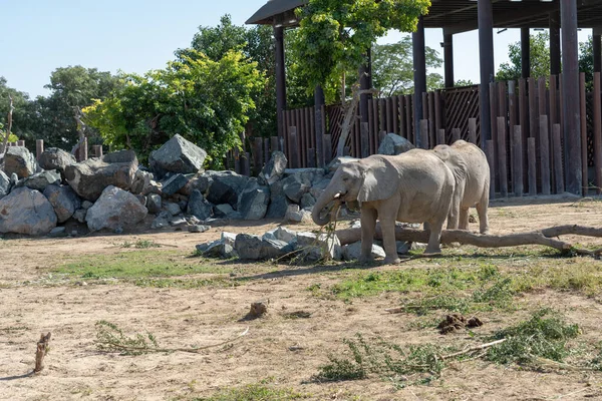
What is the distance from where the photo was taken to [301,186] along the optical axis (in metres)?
19.6

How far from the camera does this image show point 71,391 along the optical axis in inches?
249

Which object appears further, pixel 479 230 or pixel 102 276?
pixel 479 230

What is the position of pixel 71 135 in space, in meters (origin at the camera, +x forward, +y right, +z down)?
(50.62, -12.41, -3.50)

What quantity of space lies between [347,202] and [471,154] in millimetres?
2559

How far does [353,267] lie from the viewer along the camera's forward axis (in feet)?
37.2

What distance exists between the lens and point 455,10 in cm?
2809

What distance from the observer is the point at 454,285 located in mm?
9359

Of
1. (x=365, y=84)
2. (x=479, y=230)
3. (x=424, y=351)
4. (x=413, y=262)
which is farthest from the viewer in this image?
(x=365, y=84)

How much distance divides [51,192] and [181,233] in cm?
294

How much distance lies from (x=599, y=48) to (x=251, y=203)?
17.5 m

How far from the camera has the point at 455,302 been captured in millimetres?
8305

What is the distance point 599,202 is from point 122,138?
45.1 feet

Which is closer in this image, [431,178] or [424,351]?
[424,351]

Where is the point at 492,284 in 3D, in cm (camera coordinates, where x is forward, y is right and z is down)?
(936, 191, 84)

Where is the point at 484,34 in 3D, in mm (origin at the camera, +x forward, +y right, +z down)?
(21875, 4284, -3885)

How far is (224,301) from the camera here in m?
9.51

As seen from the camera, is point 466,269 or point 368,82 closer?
point 466,269

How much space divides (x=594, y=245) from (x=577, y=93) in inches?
344

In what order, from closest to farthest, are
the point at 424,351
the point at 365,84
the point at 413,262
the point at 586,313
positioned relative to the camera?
the point at 424,351 < the point at 586,313 < the point at 413,262 < the point at 365,84

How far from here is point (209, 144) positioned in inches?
1048

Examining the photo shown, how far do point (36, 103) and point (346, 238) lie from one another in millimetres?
42113

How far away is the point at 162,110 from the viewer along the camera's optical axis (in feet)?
84.5
